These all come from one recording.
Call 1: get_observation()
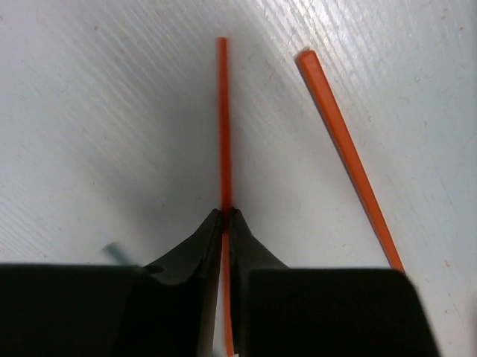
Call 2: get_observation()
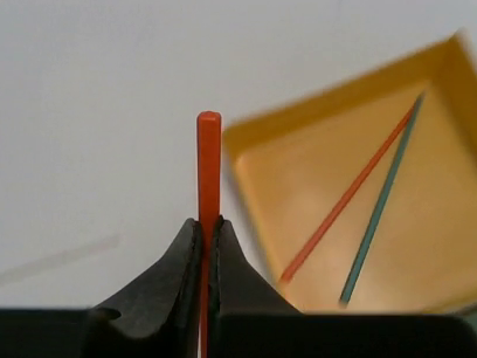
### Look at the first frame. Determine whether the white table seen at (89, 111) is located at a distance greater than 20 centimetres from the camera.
No

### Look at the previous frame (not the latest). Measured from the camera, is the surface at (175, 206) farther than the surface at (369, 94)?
Yes

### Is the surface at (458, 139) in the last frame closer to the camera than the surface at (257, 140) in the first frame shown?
No

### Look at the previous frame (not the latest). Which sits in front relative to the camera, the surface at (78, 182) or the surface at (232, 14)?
The surface at (232, 14)

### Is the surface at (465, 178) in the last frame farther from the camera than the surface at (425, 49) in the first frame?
Yes

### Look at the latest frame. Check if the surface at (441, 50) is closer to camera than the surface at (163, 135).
Yes

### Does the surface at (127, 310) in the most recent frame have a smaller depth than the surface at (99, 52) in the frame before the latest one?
Yes

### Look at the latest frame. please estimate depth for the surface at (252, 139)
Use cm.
~39.0 centimetres

